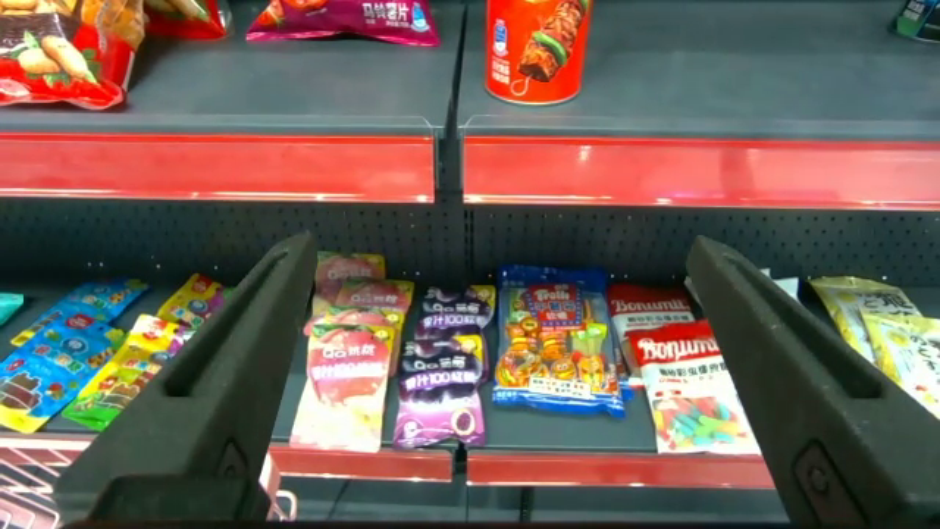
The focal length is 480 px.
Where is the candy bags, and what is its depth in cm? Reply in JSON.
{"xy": [439, 384], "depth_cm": 60.6}
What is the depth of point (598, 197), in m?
0.286
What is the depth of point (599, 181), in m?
0.282
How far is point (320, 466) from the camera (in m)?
0.573
